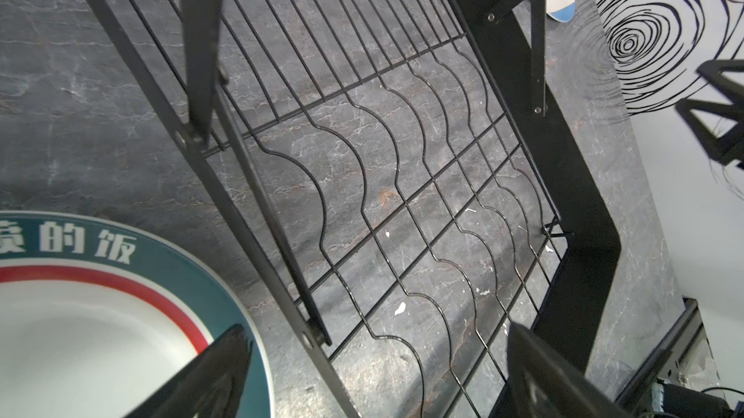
What's the left-right separation from the fingertips to the teal-and-red-rimmed plate at (106,305)? No need to be exact. Say it as you would aloud.
left: thirteen centimetres
At what distance from the camera does the teal-and-red-rimmed plate at (106,305) appear? No need to be exact. Say it as you would aloud.
thirteen centimetres
